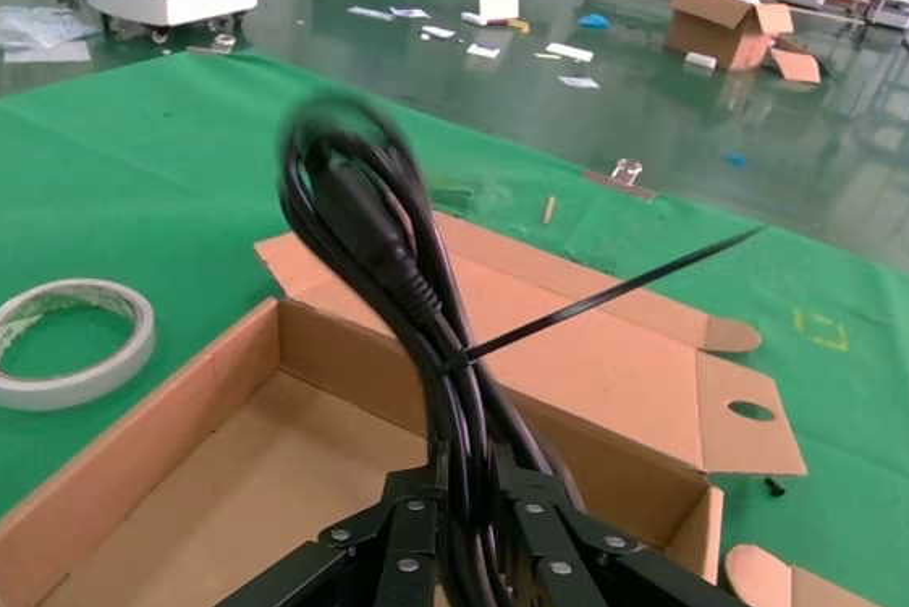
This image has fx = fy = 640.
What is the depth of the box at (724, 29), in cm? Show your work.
Real size ≈ 59.3 cm
Edge pixels: (674, 18), (771, 41)
Size in the image = √((771 − 674)² + (41 − 18)²) = 100 px
Depth = focal length × real size / size in the image = 640 × 59.3 / 100 = 379.5 cm
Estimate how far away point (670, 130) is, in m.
3.00
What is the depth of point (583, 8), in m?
4.66
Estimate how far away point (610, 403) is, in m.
0.33
